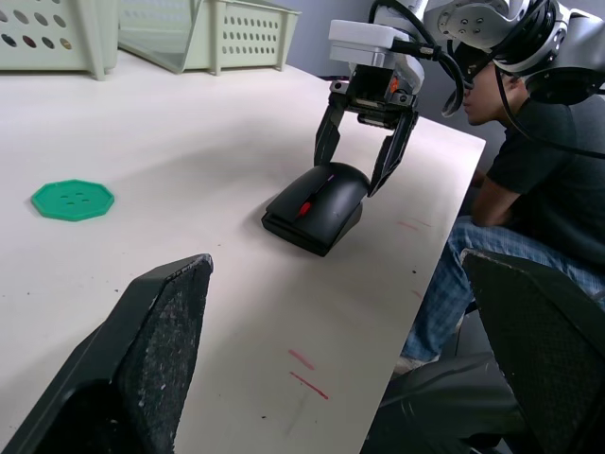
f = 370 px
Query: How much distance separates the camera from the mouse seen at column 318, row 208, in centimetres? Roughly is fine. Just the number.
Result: 27
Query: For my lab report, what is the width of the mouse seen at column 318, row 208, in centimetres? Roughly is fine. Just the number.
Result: 6
